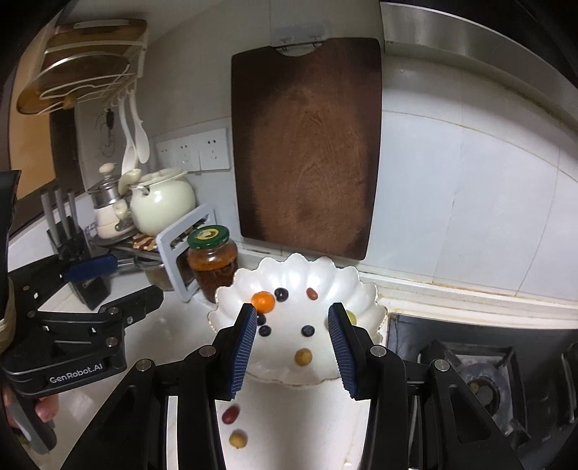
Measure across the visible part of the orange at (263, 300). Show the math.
Real size ~ 4.2 cm
Endpoints: (257, 292), (270, 311)
Apparent size = sqrt((270 - 257)**2 + (311 - 292)**2) = 23 px
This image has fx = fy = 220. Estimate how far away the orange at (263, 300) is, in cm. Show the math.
Distance = focal length * real size / apparent size = 220 * 4.2 / 23 = 40.2 cm
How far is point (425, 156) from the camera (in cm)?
29.5
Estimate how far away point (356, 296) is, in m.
0.402
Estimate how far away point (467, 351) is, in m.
0.242
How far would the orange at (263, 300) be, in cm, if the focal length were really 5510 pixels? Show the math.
Distance = focal length * real size / apparent size = 5510 * 4.2 / 23 = 1006.2 cm
